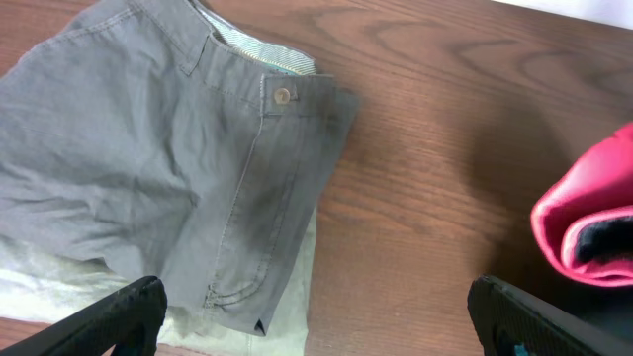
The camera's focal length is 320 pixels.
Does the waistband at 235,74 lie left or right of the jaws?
left
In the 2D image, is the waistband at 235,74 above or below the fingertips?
above
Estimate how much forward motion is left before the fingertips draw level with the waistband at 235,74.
approx. 0.222 m
